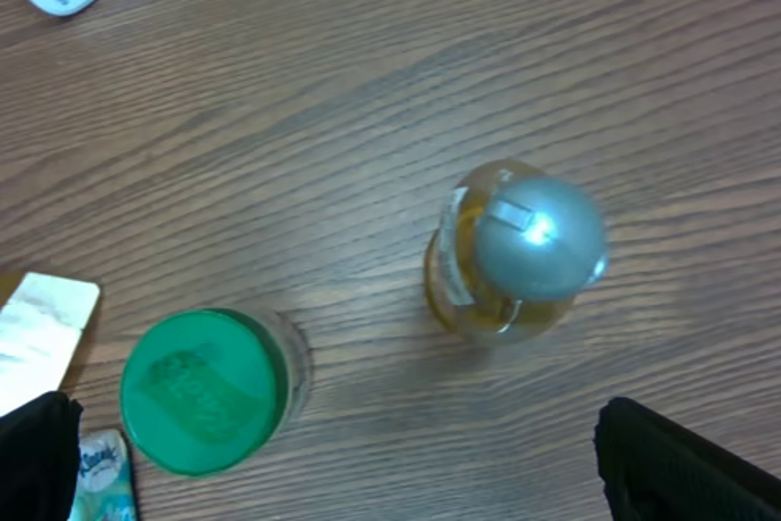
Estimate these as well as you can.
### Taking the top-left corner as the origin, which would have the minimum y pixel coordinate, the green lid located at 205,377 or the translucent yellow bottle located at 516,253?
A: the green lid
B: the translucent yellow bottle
B: the translucent yellow bottle

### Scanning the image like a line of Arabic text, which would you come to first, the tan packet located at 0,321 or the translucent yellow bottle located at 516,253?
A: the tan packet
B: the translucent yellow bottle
B: the translucent yellow bottle

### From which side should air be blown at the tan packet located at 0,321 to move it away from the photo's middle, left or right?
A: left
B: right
B: right

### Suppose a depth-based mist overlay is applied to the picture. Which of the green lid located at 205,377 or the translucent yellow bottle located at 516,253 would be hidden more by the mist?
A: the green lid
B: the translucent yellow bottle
A: the green lid

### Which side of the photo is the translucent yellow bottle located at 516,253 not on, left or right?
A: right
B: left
B: left

